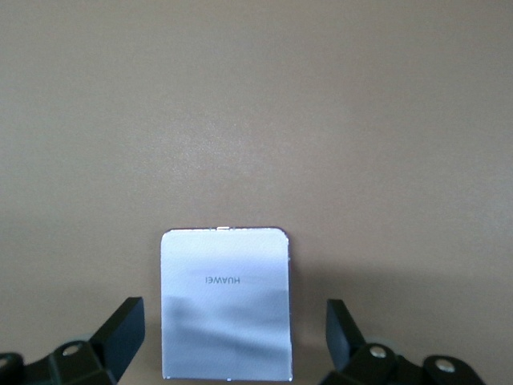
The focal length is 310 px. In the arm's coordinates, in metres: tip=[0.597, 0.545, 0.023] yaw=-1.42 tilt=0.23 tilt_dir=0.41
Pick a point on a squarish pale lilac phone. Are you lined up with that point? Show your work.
Squarish pale lilac phone: at (225, 303)
Going straight down, the gripper lands at: (240, 301)
Offset right in the picture ≈ -0.009 m
Offset up in the picture ≈ -0.001 m
Picture right, in the arm's axes = (cos(yaw), sin(yaw)) = (cos(-1.42), sin(-1.42)) = (0.150, -0.989)
Picture up, in the arm's axes = (-sin(yaw), cos(yaw)) = (0.989, 0.150)
Move = offset right * picture right + offset up * picture up = -0.009 * (0.150, -0.989) + (-0.001) * (0.989, 0.150) = (-0.002, 0.009) m
New position = tip + move = (0.597, 0.545) + (-0.002, 0.009) = (0.595, 0.554) m
Length of the move = sqrt((-0.002)^2 + 0.009^2) = 0.009 m
Lined up (within 0.02 m)? 0.009 < 0.02, so yes
